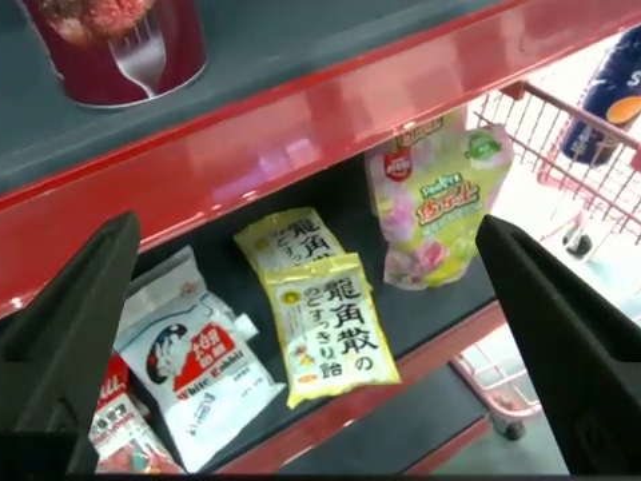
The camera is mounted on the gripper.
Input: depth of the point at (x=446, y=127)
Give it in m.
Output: 0.524
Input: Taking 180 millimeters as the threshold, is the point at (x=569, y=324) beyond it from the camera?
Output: No
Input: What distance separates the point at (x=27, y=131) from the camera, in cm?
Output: 16.5
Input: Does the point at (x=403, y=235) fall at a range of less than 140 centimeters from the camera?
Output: Yes
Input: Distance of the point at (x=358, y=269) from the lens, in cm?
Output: 60.5
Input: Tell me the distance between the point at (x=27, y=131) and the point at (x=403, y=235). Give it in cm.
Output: 43.5
